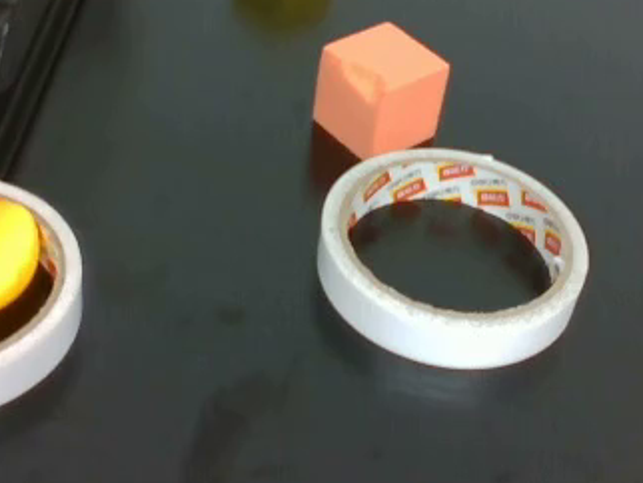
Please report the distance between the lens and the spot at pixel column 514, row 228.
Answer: 46.0 centimetres.
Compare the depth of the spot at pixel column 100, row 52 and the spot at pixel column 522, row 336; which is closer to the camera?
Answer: The spot at pixel column 522, row 336.
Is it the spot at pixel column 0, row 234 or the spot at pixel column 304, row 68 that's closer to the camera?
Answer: The spot at pixel column 0, row 234.
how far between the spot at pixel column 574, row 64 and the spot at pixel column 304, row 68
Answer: 12.6 centimetres.
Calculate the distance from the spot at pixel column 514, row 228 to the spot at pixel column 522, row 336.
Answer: 6.5 centimetres.
